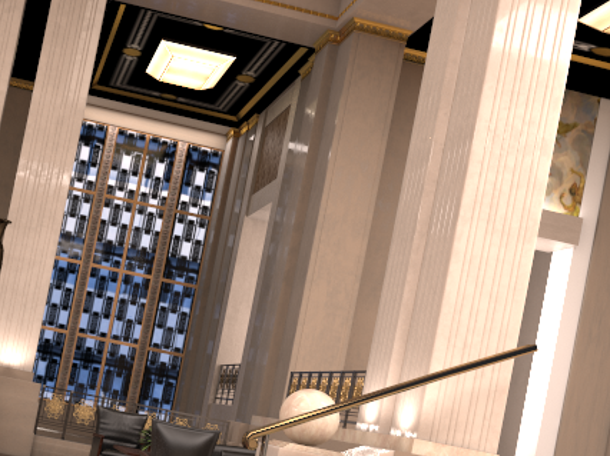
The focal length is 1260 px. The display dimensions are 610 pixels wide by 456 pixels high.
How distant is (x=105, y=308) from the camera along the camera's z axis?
2353 centimetres

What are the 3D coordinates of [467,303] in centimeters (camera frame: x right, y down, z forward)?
(132, 64, 1059)

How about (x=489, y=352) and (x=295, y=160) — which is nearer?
(x=489, y=352)

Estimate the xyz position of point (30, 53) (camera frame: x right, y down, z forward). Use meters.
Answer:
(-4.57, -2.91, 21.08)

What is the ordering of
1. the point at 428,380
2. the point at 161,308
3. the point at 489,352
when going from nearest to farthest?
1. the point at 428,380
2. the point at 489,352
3. the point at 161,308

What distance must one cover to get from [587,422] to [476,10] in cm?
806

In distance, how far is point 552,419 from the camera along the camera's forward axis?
17.6 meters

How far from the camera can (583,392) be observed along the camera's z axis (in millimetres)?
17720

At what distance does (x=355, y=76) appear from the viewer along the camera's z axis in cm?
1668

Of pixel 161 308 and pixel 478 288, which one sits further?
pixel 161 308

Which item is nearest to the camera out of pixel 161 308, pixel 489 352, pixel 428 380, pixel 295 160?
pixel 428 380

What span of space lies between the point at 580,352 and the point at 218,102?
8294 millimetres

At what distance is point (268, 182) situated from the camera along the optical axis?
67.9ft

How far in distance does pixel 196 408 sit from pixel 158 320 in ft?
7.77

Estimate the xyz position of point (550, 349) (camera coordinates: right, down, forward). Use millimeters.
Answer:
(3371, 1705, 17855)

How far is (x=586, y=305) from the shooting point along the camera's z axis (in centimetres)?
1787

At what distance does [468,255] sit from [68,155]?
288 inches

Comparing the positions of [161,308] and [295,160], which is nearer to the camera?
[295,160]

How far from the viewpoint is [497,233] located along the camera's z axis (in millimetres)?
10721

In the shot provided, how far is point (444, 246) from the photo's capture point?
10804mm

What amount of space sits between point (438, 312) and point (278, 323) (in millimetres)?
6413

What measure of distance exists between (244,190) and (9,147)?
4.39 m

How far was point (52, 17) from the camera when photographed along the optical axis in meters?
16.5
